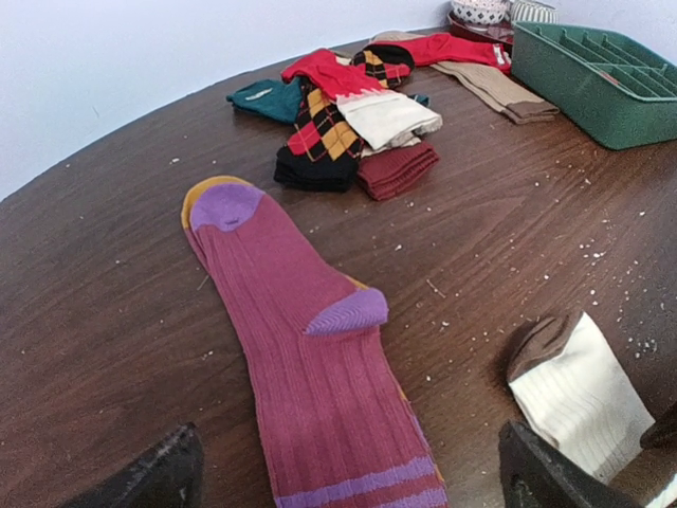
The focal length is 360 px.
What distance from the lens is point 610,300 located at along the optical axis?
8.80 inches

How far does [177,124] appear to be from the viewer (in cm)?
41.0

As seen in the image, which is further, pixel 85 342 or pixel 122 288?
pixel 122 288

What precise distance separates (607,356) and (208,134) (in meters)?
0.44

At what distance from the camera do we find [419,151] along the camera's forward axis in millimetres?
294

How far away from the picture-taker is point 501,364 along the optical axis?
205 mm

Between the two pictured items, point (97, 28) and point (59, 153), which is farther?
point (59, 153)

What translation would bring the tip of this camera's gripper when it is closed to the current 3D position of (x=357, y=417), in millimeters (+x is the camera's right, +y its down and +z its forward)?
(4, 32, 90)

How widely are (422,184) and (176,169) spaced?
25.7 centimetres

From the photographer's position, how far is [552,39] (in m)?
0.42

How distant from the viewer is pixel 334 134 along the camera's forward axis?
0.32 metres

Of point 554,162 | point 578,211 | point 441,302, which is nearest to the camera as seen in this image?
point 441,302

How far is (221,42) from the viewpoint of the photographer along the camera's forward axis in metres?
0.44

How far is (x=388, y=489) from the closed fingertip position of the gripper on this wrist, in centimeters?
9.4

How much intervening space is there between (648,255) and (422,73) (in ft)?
1.22

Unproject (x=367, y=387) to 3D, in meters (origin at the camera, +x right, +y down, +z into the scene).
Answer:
(0.011, 0.071, 0.194)

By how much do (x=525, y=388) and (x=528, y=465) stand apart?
0.409 feet

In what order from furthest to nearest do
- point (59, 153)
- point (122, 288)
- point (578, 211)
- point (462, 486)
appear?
point (59, 153)
point (578, 211)
point (122, 288)
point (462, 486)

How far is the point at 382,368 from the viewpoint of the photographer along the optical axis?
0.663 ft

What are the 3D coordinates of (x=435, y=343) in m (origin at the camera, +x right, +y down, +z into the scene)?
(0.055, 0.051, 0.218)

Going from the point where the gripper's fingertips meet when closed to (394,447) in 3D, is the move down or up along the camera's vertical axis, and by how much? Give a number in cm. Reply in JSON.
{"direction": "down", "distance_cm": 4.6}

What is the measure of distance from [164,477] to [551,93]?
0.52 m

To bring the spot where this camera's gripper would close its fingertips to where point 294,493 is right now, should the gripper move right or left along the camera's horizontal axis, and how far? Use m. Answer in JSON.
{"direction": "left", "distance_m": 0.029}

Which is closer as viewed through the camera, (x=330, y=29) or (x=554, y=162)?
(x=554, y=162)

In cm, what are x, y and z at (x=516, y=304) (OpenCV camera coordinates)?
(11.8, 2.8, 22.9)

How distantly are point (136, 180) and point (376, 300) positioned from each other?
0.31 metres

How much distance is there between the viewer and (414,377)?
206 millimetres
